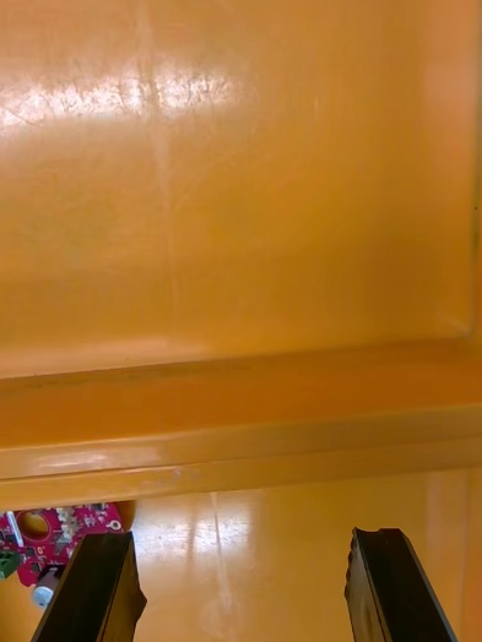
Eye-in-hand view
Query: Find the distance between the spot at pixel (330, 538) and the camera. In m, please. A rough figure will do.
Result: 0.29 m.
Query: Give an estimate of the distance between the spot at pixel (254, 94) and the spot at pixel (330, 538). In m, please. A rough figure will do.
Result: 0.25 m.
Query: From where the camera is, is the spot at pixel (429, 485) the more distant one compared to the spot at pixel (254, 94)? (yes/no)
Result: Yes.
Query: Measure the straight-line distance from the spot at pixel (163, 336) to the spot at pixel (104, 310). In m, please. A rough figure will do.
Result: 0.03 m.
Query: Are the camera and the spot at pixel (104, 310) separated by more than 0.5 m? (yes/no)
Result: No.
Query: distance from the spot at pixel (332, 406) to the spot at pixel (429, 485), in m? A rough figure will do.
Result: 0.12 m.
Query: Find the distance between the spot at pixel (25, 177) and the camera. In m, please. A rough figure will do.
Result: 0.23 m.
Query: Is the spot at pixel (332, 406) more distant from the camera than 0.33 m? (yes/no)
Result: No.
